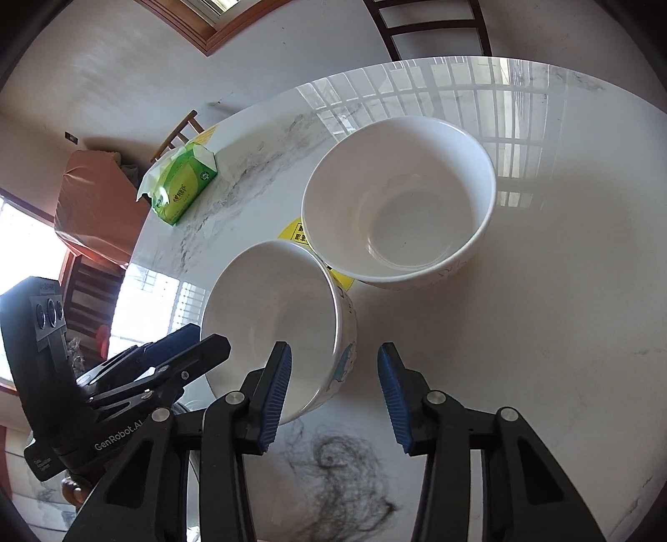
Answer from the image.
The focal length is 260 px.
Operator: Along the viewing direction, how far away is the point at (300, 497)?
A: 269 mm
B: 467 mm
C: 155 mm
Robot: C
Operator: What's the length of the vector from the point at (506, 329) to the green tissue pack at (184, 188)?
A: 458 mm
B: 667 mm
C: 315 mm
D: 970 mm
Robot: A
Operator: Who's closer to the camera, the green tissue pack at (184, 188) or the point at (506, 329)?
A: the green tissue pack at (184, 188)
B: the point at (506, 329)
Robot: B
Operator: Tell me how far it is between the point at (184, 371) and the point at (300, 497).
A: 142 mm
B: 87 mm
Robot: A
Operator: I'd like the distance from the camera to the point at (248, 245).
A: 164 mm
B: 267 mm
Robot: B
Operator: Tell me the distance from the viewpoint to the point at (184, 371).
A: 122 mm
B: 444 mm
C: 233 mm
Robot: A
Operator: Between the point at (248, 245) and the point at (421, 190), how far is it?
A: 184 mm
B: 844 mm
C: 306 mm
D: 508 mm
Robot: A
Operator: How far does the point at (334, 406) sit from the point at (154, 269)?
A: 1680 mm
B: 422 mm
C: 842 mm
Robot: B
